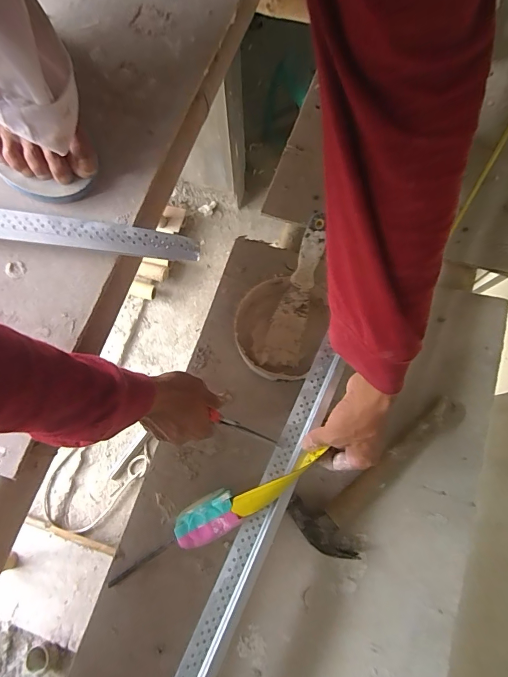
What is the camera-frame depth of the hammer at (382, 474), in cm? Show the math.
Opposite edges: (444, 396), (326, 556)
Actual size parallel to the image plane ≈ 25.2 cm
Size in pixels = √((444 - 326)² + (556 - 396)²) = 199 px
Focal length ≈ 370 px
Distance from the camera = focal length × actual size / size in pixels = 370 × 25.2 / 199 = 46.9 cm
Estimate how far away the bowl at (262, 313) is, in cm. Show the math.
Opposite edges: (281, 276), (281, 381)
Actual size parallel to the image plane ≈ 14.9 cm
Size in pixels = 381 - 276 = 105 px
Distance from the camera = focal length × actual size / size in pixels = 370 × 14.9 / 105 = 52.5 cm
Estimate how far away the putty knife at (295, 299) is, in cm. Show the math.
Opposite edges: (324, 217), (257, 364)
Actual size parallel to the image plane ≈ 22.0 cm
Size in pixels = √((324 - 257)² + (364 - 217)²) = 162 px
Distance from the camera = focal length × actual size / size in pixels = 370 × 22.0 / 162 = 50.2 cm
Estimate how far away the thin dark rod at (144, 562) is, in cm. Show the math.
Opposite edges: (108, 586), (173, 539)
Actual size parallel to the image plane ≈ 9.8 cm
Size in pixels = √((173 - 108)² + (586 - 539)²) = 80 px
Distance from the camera = focal length × actual size / size in pixels = 370 × 9.8 / 80 = 45.3 cm
